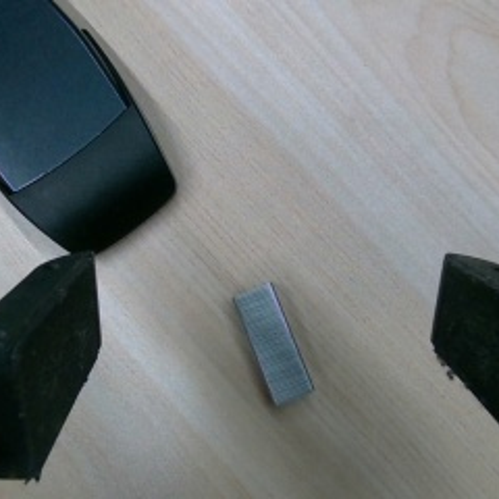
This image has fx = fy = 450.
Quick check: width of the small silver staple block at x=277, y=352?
~0.012 meters.
